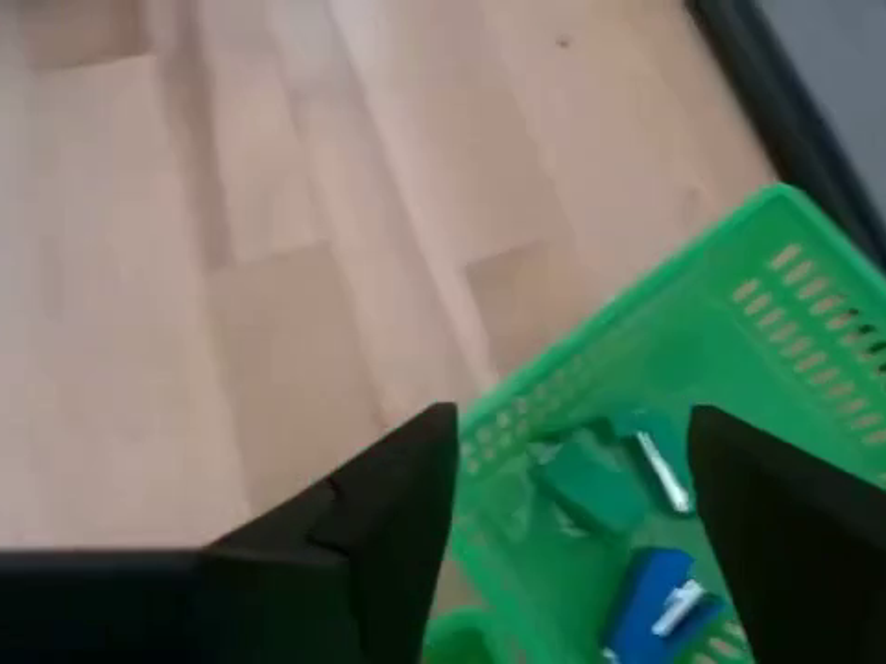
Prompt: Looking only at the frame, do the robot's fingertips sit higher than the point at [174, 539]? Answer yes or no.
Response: yes

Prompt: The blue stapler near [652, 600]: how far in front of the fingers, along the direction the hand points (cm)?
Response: approximately 5.1cm

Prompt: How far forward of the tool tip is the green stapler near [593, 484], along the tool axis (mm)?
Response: approximately 73mm

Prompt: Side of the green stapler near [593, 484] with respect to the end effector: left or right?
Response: right

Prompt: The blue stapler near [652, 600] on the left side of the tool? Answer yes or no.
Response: no

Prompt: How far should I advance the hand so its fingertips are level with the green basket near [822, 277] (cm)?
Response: approximately 9.5cm

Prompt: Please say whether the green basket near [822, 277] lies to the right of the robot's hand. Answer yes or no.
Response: yes

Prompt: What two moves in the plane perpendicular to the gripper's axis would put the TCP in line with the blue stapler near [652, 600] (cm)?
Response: right by 3.0cm, down by 9.0cm

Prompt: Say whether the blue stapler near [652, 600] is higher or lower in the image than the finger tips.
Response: lower

